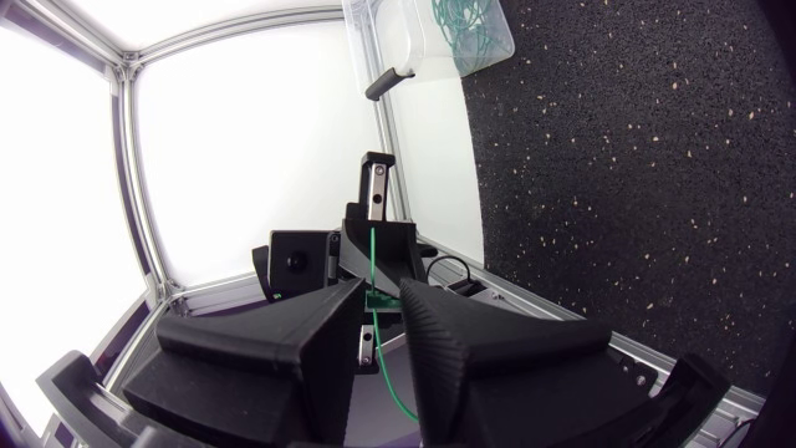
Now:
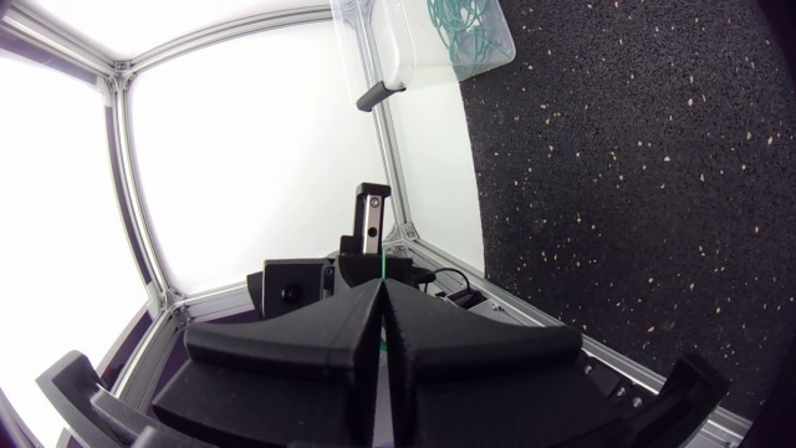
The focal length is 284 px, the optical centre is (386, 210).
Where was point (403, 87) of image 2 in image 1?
[412, 74]
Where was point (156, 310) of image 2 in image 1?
[153, 301]
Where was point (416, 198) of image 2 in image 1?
[415, 195]
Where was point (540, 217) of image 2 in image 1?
[538, 202]
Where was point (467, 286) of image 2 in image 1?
[467, 277]
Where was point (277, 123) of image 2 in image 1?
[282, 118]
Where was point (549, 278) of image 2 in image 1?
[548, 262]
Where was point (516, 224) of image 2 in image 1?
[515, 212]
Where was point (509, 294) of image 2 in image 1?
[508, 282]
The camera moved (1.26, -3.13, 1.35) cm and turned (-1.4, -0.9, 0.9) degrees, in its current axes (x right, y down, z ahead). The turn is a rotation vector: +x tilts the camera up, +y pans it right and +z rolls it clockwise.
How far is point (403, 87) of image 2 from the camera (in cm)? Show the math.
Same point in image 1: (412, 74)
Lens distortion: too large to triangulate
Estimated depth ≈ 25.0 cm
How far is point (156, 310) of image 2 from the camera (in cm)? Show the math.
Same point in image 1: (153, 301)
Lens distortion: too large to triangulate
Estimated depth ≈ 55.9 cm
